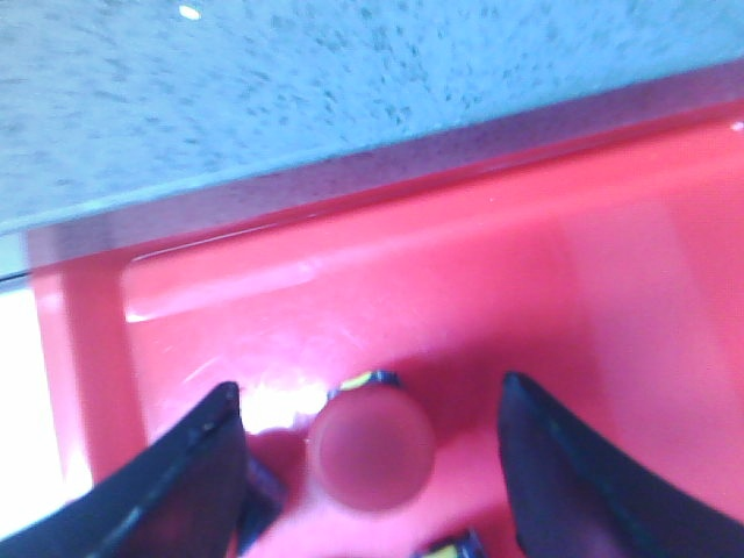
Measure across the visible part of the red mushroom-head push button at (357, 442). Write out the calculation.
Real size: about 3.7 cm
Endpoints: (307, 442), (435, 442)
Size in the image = 435 - 307 = 128 px
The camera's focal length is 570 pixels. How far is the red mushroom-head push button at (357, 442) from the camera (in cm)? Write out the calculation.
Distance from the camera = focal length * real size / size in the image = 570 * 3.7 / 128 = 16.5 cm
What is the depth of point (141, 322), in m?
0.252
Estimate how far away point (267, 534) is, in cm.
23.5
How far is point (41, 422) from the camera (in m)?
0.247
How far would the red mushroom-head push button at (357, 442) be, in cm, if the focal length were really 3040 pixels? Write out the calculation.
Distance from the camera = focal length * real size / size in the image = 3040 * 3.7 / 128 = 87.9 cm
